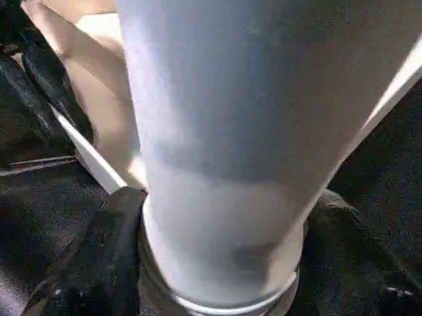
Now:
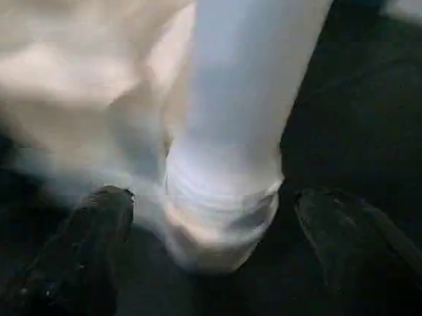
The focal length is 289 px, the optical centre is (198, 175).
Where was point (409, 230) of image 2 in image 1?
out of view
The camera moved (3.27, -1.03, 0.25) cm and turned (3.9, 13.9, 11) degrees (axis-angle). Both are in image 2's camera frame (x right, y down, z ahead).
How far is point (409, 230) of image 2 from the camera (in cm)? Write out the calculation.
In image 1: out of view, so can't triangulate
Depth ≈ 19.6 cm
